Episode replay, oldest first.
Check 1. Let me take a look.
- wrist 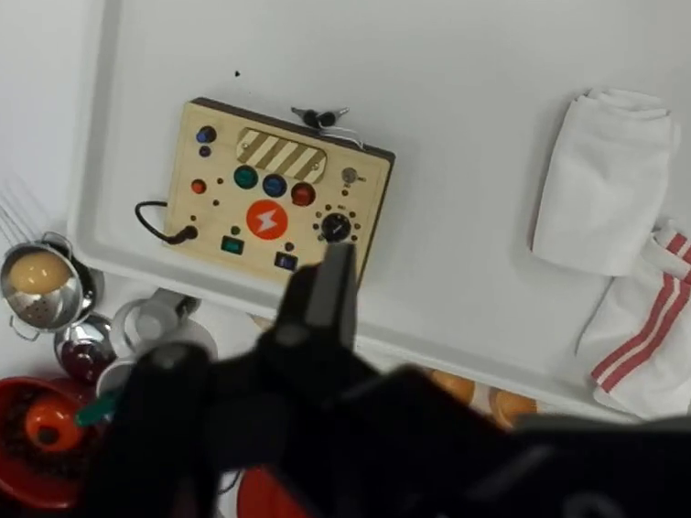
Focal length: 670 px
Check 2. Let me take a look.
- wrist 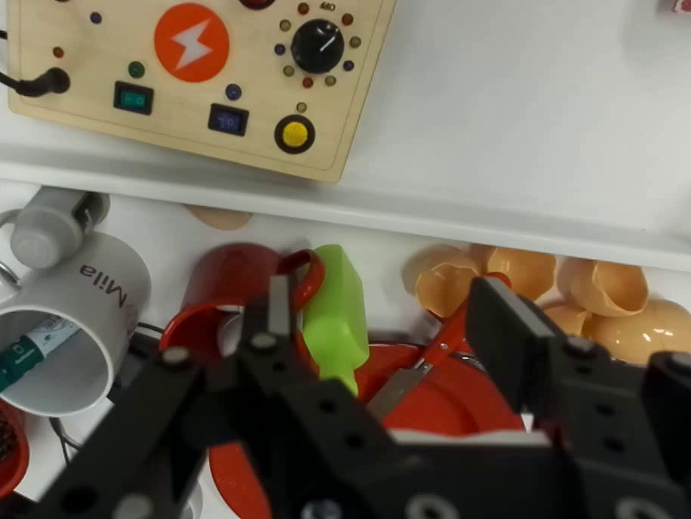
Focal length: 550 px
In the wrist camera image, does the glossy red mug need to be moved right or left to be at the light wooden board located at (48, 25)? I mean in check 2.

Left

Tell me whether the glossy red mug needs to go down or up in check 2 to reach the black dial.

Up

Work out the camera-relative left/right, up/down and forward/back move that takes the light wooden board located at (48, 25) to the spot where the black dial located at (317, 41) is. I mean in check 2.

13.9 cm right, 1.3 cm down, 1.1 cm back

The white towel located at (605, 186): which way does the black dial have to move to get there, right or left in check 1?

Right

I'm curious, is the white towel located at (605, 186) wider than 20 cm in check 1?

No

